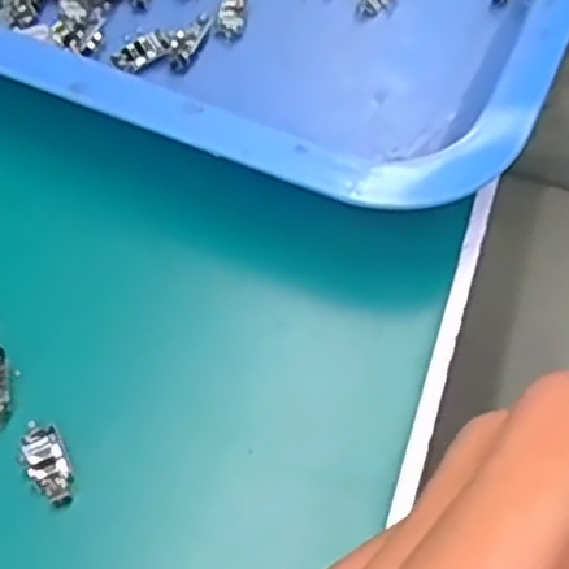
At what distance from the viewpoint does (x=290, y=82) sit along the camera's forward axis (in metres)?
0.340

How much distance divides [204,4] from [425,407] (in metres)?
0.181

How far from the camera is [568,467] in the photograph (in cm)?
11.6

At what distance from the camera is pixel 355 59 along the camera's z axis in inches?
13.74

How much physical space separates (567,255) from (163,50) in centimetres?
90.5

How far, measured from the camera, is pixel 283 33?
0.353 metres

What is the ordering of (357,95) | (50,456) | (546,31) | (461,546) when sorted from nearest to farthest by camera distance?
(461,546)
(50,456)
(546,31)
(357,95)

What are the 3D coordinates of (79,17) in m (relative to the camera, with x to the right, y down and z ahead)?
(-0.079, -0.103, 0.353)

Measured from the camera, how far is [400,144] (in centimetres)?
33.0

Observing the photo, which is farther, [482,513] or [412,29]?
[412,29]

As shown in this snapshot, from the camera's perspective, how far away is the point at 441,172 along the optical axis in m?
0.281

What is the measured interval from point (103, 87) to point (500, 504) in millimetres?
221

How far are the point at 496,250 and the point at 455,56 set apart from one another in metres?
0.829

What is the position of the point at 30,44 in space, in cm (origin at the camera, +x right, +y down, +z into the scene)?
(-8.5, -8.0, 30.5)

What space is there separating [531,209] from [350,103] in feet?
2.914

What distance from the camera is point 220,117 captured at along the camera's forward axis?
11.53 inches

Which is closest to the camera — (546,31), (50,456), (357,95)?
(50,456)

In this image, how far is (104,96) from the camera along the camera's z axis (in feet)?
0.972

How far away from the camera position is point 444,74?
344 mm

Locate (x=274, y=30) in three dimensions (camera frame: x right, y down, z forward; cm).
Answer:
(-0.4, -9.9, 35.2)

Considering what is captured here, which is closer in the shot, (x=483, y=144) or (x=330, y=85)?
(x=483, y=144)

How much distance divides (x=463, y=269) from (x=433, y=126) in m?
0.059

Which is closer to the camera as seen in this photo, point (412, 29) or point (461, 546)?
point (461, 546)
